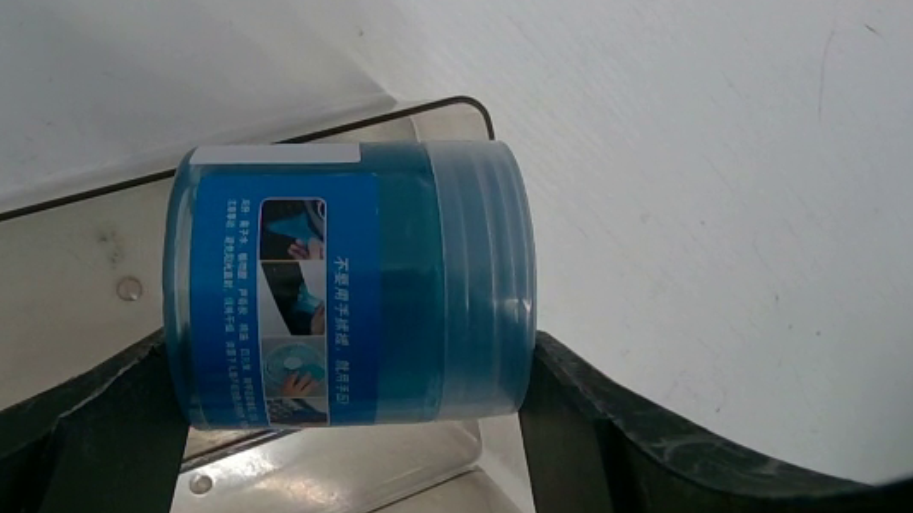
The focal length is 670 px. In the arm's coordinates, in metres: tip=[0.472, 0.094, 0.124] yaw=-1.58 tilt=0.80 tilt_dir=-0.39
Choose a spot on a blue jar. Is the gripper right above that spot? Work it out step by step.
Blue jar: pixel (349, 283)
Spot straight below the gripper: (356, 343)
Error right in the picture ≈ -0.009 m
Error up in the picture ≈ 0.018 m
Picture right, in the arm's axes = (cos(yaw), sin(yaw)) = (cos(-1.58), sin(-1.58)) = (-0.009, -1.000)
Picture up, in the arm's axes = (-sin(yaw), cos(yaw)) = (1.000, -0.009)
Move = error right × picture right + error up × picture up = -0.009 × (-0.009, -1.000) + 0.018 × (1.000, -0.009) = (0.018, 0.009) m
Target = tip + move = (0.472, 0.094) + (0.018, 0.009) = (0.490, 0.103) m
Length of the move = √(0.018² + 0.009²) = 0.02012 m
Lined up (within 0.02 m)? 0.02012 ≥ 0.02, so no
